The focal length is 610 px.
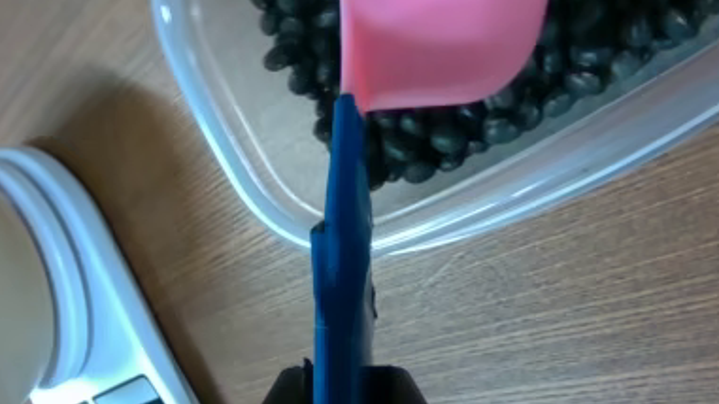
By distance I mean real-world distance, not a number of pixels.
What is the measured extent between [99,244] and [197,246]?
60mm

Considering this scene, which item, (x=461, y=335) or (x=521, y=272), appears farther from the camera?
(x=461, y=335)

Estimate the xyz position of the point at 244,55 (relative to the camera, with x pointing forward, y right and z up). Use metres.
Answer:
(0.184, -0.035, 0.045)

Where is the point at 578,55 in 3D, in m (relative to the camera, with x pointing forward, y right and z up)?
(0.151, 0.054, 0.036)

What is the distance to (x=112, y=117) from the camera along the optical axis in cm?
31.8

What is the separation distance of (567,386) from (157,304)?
0.727ft

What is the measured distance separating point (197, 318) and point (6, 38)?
0.671ft

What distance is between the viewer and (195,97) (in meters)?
0.175

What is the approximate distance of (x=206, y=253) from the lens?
306 mm

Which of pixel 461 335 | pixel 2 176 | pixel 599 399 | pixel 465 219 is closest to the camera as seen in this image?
pixel 465 219

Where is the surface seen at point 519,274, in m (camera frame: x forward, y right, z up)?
(0.216, 0.056, -0.025)

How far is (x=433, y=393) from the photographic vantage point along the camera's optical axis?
0.252 meters

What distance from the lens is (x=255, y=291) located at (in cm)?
29.4

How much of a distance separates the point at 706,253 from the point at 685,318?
22 mm

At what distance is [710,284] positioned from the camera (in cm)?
18.4

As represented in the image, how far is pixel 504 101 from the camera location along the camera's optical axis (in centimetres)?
16.5

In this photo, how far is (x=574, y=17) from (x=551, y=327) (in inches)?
4.35

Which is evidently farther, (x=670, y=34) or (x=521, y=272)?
(x=521, y=272)

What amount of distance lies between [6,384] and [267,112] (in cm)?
21.3

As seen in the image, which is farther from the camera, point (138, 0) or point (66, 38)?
point (66, 38)

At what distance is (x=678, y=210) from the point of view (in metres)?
0.183

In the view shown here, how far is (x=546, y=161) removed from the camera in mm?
129

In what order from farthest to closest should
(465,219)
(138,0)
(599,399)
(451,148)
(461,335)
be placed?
(138,0), (461,335), (599,399), (451,148), (465,219)
